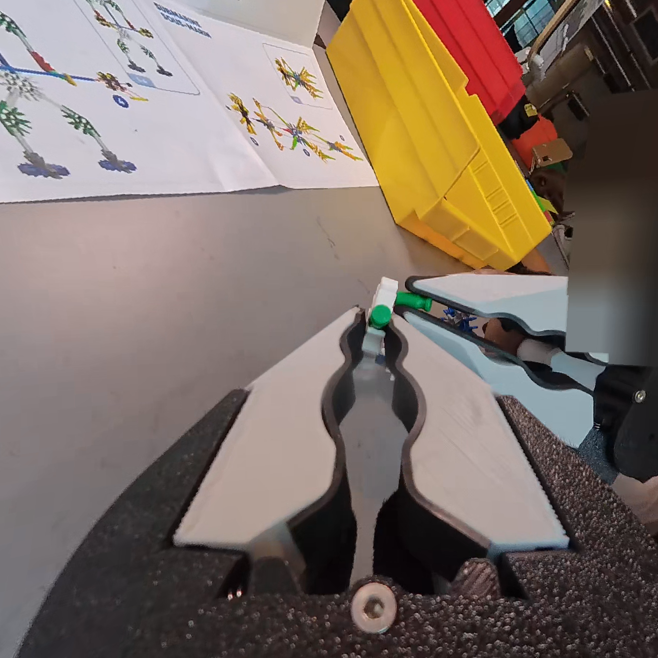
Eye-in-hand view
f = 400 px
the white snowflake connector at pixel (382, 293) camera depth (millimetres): 135
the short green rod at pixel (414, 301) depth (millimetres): 144
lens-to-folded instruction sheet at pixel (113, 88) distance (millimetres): 216
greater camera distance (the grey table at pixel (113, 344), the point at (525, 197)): point at (525, 197)
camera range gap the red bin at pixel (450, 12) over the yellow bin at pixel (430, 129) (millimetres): 214
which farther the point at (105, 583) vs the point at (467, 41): point at (467, 41)
